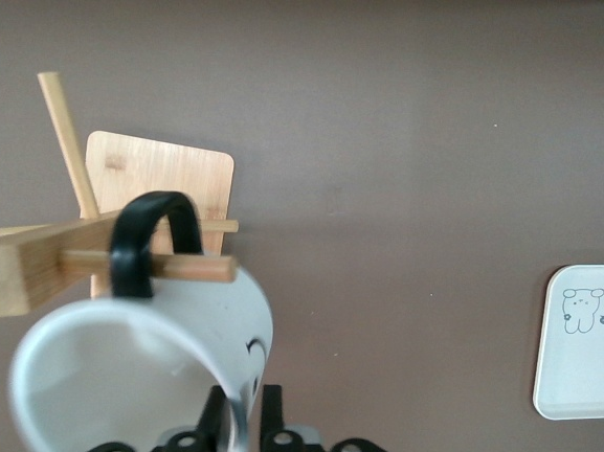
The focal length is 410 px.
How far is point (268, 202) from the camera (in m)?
0.478
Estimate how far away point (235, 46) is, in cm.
44.6
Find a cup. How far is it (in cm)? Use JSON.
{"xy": [124, 366], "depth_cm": 20.2}
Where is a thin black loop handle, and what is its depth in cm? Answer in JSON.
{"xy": [137, 220], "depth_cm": 14.4}
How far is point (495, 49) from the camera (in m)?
0.474
